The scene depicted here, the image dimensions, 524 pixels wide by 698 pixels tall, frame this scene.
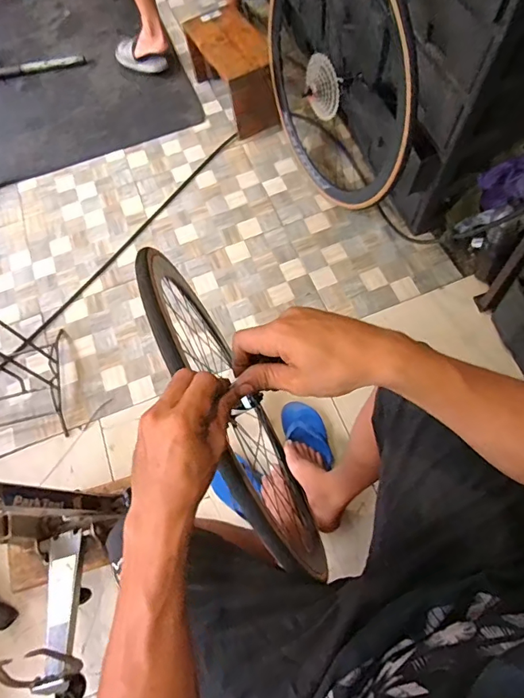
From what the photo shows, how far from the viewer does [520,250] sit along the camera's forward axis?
40.72 inches

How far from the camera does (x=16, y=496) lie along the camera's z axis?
30.34 inches

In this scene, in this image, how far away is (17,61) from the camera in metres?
1.867

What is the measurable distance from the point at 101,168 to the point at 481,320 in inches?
52.63

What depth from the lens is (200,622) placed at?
21.13 inches

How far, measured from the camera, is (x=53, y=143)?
5.365 ft

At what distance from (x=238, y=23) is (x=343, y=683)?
1856 millimetres

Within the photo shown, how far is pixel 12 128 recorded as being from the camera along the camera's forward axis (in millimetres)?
1680

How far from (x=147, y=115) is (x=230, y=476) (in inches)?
58.42

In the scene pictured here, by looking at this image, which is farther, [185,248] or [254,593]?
[185,248]

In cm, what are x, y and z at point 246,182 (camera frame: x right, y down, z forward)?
(-5.1, -56.1, 153.8)

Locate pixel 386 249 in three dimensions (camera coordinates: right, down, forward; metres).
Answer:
(0.373, -0.296, 1.364)

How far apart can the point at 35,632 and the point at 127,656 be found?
35.35 inches

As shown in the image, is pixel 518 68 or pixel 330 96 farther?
pixel 330 96

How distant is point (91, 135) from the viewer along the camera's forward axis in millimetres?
1634

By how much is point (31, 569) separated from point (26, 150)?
1.377 m

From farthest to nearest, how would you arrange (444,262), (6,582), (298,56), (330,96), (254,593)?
(298,56) > (444,262) > (330,96) > (6,582) > (254,593)

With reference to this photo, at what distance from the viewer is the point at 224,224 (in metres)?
1.463

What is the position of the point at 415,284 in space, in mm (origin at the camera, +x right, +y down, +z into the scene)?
(453, -191, 1348)

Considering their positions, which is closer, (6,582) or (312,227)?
(6,582)

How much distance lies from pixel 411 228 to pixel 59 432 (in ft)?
3.806

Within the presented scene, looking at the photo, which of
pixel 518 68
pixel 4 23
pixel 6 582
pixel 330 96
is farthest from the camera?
pixel 4 23

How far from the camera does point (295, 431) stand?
1124 mm
